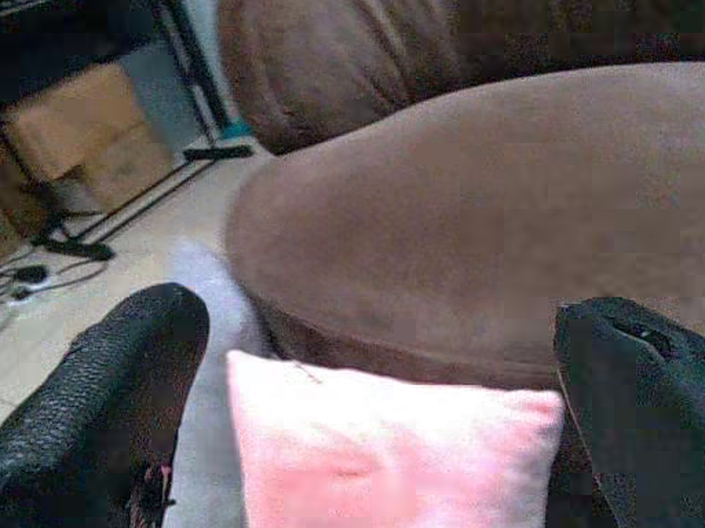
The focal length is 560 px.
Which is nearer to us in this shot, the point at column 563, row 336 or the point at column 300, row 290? point at column 563, row 336
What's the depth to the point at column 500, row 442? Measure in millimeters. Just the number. 353
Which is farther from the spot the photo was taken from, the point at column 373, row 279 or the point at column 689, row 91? point at column 689, row 91
